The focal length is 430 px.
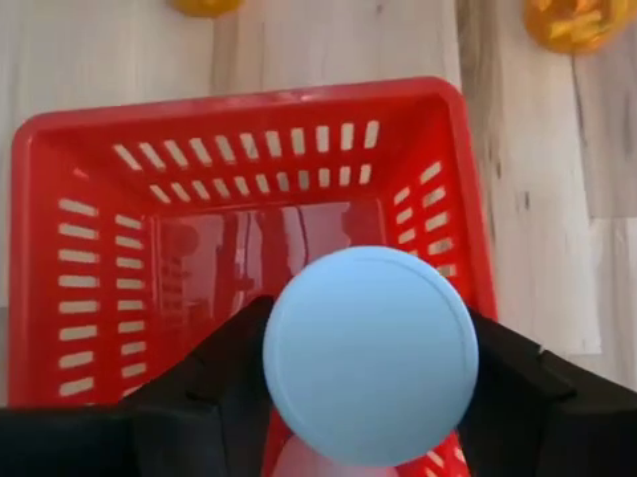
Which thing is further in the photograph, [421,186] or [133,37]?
[133,37]

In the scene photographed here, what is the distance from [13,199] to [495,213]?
15.0cm

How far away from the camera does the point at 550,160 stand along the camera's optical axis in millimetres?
163

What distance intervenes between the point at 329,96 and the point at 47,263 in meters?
0.08

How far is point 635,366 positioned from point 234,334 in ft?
0.49

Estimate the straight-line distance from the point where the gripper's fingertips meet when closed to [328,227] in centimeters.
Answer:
5.3

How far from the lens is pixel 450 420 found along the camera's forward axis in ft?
0.23

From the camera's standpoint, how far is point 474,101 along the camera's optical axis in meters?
0.17

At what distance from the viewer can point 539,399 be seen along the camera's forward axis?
61mm

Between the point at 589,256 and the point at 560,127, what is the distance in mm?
50

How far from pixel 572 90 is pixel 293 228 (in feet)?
0.40

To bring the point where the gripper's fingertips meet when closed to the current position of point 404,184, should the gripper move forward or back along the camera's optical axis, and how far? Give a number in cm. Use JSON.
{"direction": "forward", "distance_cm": 3.0}

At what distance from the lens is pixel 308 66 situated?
0.17 m

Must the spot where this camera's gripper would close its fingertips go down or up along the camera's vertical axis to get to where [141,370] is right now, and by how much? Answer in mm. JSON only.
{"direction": "down", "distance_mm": 26}

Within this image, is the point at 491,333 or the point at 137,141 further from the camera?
the point at 137,141

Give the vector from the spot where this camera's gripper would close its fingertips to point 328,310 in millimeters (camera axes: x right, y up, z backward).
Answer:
(-9, 6, 37)

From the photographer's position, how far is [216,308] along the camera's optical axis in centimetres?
15.3

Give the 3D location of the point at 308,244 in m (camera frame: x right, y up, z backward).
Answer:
(-0.004, -0.002, -0.156)

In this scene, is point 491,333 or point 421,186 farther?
point 421,186

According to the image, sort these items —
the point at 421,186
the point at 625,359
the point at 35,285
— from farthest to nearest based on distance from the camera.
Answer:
the point at 625,359 > the point at 421,186 > the point at 35,285

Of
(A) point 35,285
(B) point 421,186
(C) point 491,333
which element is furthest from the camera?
(B) point 421,186

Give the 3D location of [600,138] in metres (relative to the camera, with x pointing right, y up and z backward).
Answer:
(0.109, 0.039, -0.164)

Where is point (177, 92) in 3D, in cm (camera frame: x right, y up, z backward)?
(-5.5, 5.7, -16.8)

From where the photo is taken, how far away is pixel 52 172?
0.11 meters

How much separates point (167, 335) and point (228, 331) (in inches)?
3.14

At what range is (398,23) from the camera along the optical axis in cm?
17.2

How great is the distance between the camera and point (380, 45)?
170 mm
